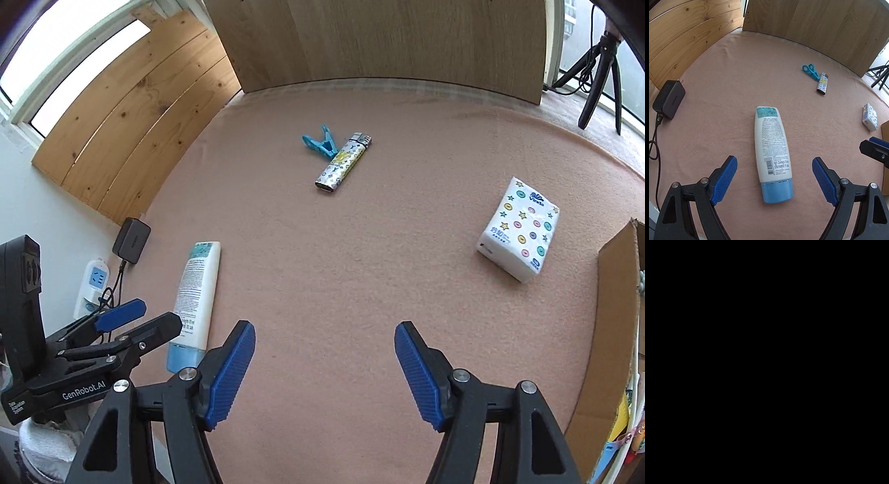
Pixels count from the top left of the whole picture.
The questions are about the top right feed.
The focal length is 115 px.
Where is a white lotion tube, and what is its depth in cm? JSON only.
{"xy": [772, 147], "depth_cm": 15.1}
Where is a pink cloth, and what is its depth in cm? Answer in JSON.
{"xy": [718, 88], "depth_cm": 20.2}
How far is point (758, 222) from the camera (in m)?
0.131
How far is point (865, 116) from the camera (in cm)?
25.1
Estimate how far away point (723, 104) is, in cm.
19.2
